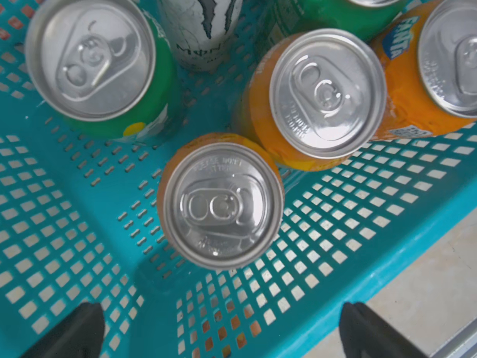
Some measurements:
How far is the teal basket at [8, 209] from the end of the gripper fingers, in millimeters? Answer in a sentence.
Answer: The separation between the fingertips and the teal basket at [8, 209] measures 153 mm.
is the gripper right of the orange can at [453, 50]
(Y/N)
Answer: N
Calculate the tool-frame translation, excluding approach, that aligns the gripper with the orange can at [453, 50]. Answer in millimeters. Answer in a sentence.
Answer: To center the orange can at [453, 50] on the tool axis, the gripper moves 108 mm right and 77 mm up.
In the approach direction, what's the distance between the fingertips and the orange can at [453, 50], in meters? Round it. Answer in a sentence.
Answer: The fingertips would come level with the orange can at [453, 50] after a forward move of 0.06 m.
